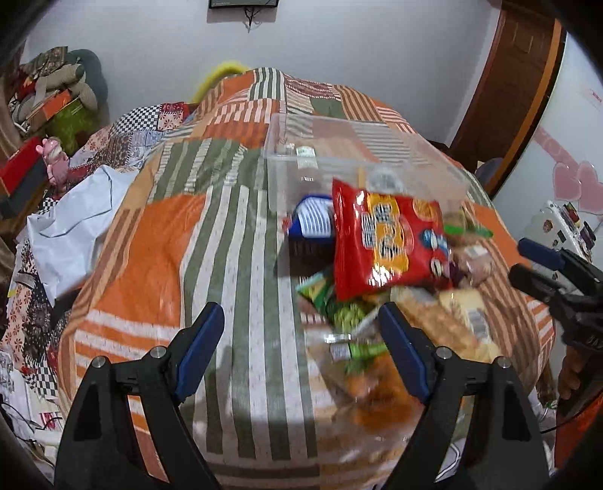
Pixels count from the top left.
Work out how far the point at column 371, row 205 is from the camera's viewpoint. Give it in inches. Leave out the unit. 6.8
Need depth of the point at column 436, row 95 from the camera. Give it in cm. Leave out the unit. 148.8
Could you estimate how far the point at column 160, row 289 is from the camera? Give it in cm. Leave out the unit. 18.1
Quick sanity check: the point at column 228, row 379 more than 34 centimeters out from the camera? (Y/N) N.
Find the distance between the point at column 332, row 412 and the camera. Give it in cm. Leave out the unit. 12.8
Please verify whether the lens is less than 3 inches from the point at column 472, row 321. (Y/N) N.
